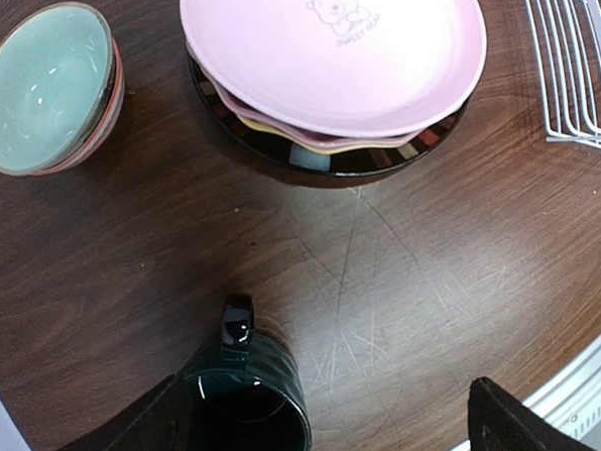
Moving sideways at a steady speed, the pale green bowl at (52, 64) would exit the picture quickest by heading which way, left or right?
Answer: left
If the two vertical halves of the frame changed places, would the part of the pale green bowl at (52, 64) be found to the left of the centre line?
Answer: no
